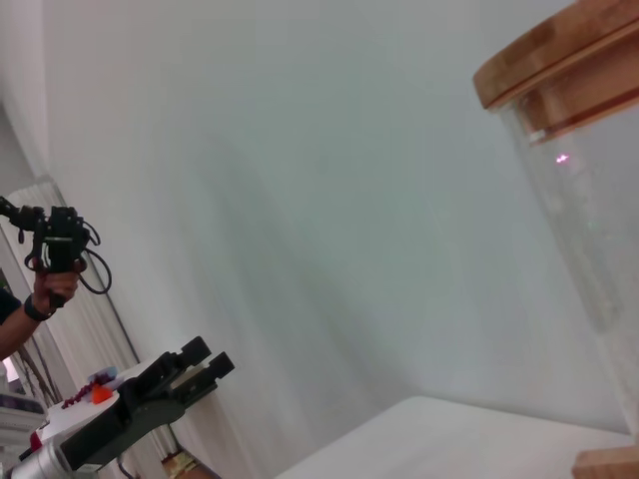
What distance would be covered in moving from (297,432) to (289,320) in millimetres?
362

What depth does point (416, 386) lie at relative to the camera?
33.45 inches

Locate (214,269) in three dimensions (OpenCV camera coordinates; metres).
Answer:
(-0.262, 0.067, 1.408)

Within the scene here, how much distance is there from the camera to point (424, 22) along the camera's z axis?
1.888 feet

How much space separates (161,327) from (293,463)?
0.91m

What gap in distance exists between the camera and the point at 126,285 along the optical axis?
2436mm

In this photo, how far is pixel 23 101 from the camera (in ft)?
8.68

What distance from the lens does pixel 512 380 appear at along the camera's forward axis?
0.68 m

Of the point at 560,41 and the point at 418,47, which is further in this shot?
the point at 418,47

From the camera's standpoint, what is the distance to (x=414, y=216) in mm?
701

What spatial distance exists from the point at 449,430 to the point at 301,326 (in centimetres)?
44.2

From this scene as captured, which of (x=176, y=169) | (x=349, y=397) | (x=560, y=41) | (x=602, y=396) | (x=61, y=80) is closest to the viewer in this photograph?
(x=560, y=41)

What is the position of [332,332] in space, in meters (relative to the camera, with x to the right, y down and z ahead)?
(0.011, 0.153, 1.006)

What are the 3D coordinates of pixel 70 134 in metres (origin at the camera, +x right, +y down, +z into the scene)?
(-0.893, -0.374, 2.129)

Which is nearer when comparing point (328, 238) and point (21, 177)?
point (328, 238)

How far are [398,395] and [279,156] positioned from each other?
1.321 feet

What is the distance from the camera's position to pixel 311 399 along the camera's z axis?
121.6 centimetres

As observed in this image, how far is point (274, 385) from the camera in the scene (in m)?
1.38

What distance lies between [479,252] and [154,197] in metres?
1.13

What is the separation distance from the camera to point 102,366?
3.10 m

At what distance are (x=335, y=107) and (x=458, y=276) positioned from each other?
0.26 metres

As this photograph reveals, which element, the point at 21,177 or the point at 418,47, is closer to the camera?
the point at 418,47

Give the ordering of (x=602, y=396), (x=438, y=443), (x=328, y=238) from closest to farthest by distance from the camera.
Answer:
(x=602, y=396), (x=438, y=443), (x=328, y=238)
